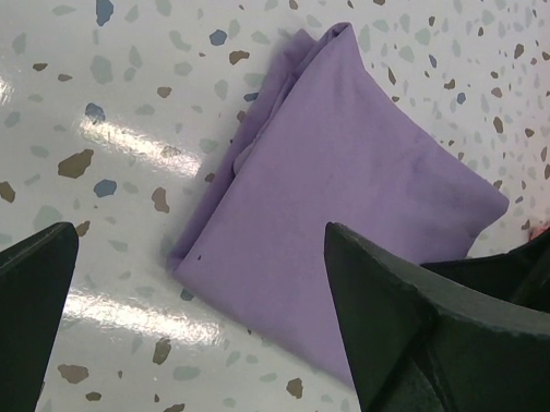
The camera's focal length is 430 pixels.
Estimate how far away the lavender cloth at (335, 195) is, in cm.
35.6
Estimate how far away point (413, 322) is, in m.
0.082
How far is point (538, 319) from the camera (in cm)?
6.8
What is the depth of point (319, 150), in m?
0.322
